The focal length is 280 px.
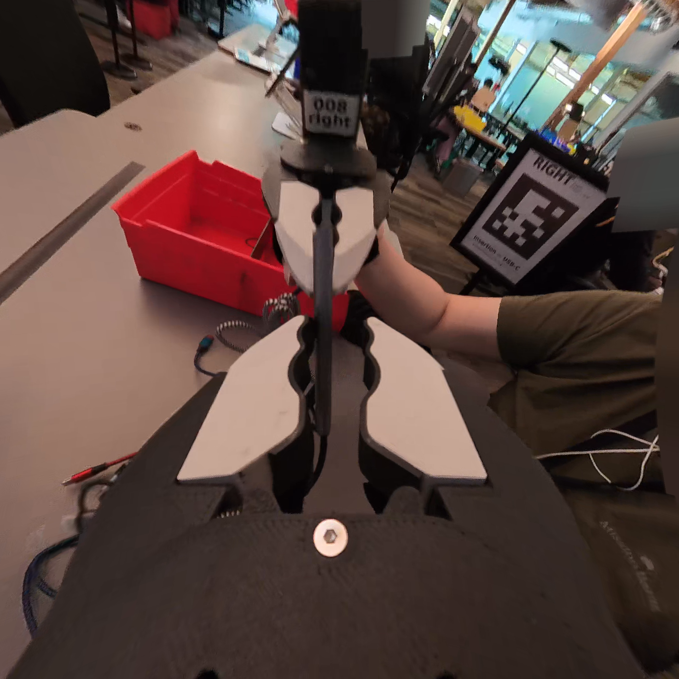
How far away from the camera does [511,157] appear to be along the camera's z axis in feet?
2.26

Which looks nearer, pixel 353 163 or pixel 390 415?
pixel 390 415

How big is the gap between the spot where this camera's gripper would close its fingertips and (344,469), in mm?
249

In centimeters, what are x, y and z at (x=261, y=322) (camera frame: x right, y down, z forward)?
(-11.5, -2.5, 42.3)

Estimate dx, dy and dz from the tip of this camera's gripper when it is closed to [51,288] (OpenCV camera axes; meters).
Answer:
(-0.335, -0.050, 0.187)

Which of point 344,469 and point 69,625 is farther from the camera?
point 344,469

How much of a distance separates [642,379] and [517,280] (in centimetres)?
55.2

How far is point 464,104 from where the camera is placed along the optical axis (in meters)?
4.01

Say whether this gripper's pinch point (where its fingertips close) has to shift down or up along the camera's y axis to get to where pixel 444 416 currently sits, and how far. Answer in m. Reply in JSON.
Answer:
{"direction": "down", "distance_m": 0.030}

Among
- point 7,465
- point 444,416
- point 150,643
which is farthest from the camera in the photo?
point 7,465

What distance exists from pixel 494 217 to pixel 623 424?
626mm

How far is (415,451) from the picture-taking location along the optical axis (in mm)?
68

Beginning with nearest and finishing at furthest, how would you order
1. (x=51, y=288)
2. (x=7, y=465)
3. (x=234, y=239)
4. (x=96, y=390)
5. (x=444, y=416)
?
1. (x=444, y=416)
2. (x=7, y=465)
3. (x=96, y=390)
4. (x=51, y=288)
5. (x=234, y=239)

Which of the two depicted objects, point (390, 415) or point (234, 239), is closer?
point (390, 415)

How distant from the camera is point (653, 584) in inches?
10.24

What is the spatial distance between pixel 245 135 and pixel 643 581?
1207 mm

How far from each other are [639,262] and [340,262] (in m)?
1.71

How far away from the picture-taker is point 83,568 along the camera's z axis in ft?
0.16

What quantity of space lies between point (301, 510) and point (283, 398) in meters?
0.26

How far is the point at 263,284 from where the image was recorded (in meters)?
0.37

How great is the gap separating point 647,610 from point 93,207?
80.9 cm

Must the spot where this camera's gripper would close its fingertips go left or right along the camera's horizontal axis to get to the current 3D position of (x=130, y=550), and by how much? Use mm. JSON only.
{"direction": "left", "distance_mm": 37}

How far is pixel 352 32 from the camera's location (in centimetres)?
16.3

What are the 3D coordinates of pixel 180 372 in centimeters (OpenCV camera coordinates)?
(-18.4, 3.8, 33.0)

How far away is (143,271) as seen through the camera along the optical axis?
37.3cm

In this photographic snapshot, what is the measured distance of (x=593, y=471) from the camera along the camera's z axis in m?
0.33

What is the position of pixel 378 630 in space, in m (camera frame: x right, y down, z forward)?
(0.005, 0.041, 0.040)
